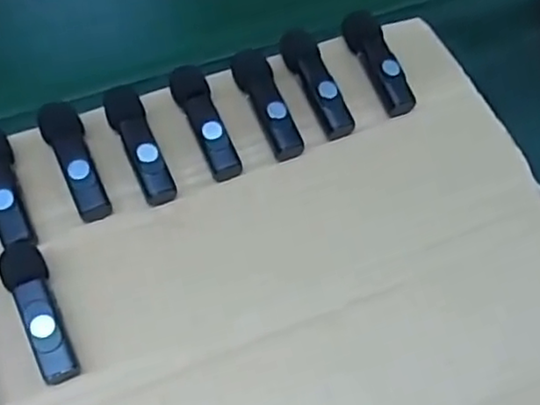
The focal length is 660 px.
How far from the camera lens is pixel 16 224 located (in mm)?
308

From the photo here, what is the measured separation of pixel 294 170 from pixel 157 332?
0.350 ft

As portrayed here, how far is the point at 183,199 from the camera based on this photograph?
33.1cm

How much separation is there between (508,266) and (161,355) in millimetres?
169

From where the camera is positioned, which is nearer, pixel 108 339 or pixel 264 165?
pixel 108 339

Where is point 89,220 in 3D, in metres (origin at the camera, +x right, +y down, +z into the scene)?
(-0.087, 0.008, 0.319)

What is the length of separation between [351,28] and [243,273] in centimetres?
15.3

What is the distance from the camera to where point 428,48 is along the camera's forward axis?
385 mm

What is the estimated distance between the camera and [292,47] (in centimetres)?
36.1

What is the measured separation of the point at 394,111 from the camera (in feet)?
1.155

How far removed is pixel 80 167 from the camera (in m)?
0.319

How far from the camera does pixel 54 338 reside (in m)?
0.279

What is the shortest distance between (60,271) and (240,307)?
8.5cm

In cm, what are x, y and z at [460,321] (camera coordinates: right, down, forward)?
(8.9, 5.5, 30.6)

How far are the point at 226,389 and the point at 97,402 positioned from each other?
0.054 m

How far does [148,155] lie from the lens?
0.324 metres

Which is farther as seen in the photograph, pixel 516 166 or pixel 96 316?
pixel 516 166

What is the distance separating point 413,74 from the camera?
373 millimetres

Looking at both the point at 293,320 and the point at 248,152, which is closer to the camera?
the point at 293,320

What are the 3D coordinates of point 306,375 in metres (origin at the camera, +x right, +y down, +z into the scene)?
(0.016, 0.076, 0.288)

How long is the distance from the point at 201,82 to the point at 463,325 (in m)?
0.179
